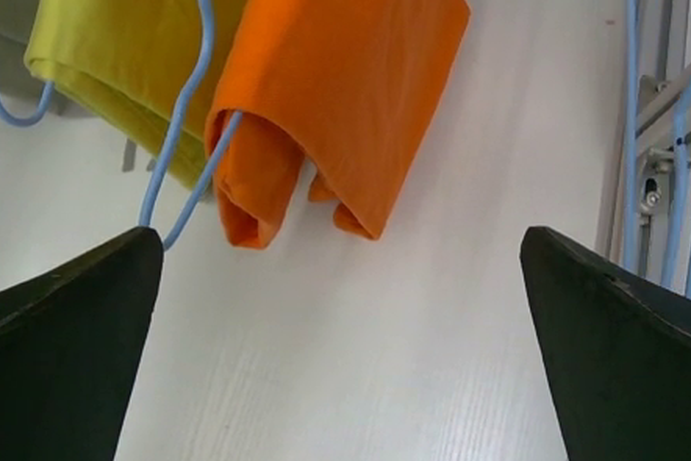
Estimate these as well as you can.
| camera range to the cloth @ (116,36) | 29.4 centimetres |
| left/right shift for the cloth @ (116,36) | Left 11.1 centimetres |
